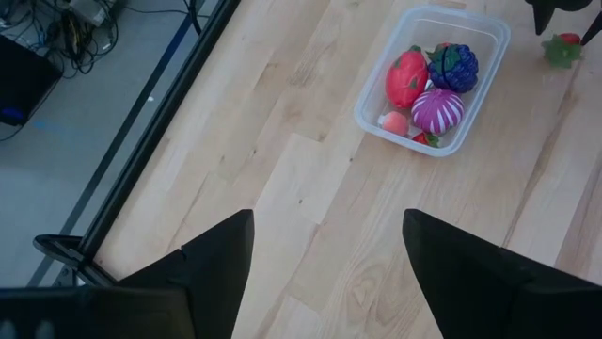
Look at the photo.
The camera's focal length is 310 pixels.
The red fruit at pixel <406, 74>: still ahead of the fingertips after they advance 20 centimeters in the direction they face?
yes
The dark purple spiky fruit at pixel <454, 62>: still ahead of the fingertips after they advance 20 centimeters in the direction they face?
yes
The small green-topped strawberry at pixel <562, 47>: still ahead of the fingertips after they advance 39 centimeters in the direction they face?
no
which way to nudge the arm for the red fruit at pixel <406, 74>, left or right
right
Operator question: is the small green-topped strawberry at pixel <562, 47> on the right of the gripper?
yes
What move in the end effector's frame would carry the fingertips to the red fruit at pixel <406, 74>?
right: 10.7 centimeters, up: 4.1 centimeters, forward: 26.8 centimeters
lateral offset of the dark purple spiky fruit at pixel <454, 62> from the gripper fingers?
right: 15.2 centimeters
